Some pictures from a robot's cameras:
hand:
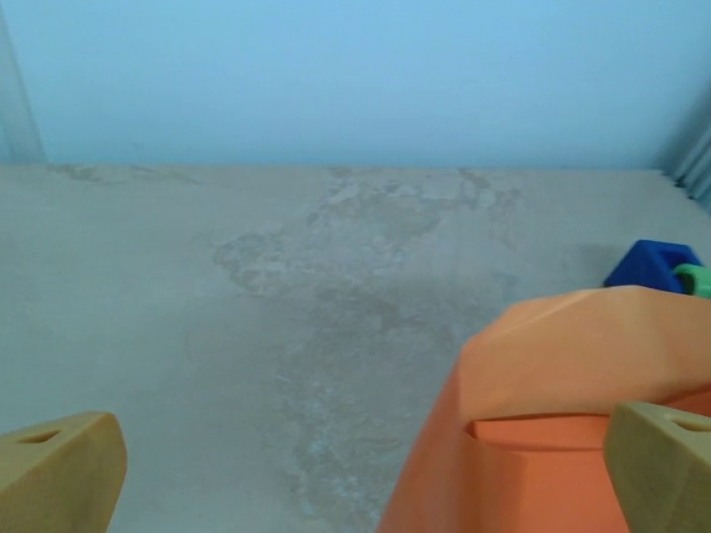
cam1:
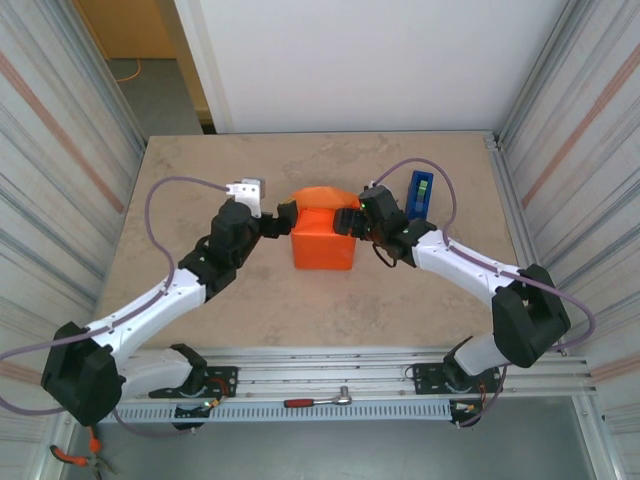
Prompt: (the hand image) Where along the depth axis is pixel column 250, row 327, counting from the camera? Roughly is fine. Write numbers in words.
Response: Thirty-nine centimetres.

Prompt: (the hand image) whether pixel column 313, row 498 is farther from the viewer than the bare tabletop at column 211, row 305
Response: No.

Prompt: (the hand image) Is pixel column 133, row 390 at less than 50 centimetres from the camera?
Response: Yes.

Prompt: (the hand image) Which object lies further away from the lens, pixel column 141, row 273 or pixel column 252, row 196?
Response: Pixel column 252, row 196.

